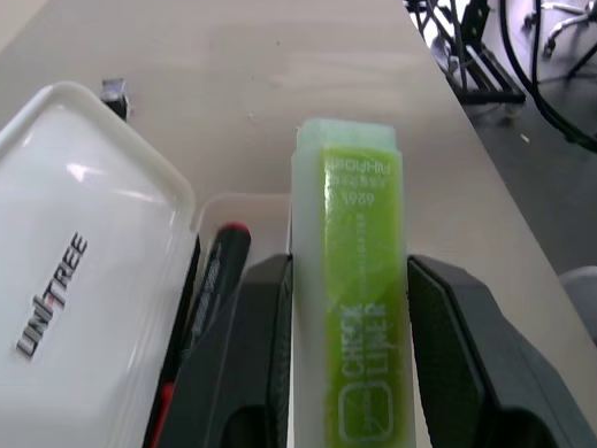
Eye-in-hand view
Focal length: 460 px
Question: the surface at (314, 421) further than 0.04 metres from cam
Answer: Yes

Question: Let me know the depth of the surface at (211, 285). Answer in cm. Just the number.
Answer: 21.0

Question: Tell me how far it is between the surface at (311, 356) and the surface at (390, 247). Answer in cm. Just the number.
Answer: 2.7

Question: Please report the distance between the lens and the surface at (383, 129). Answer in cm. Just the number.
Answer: 10.6

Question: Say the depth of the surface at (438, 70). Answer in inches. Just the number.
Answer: 15.5

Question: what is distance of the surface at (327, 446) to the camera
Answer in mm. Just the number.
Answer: 81

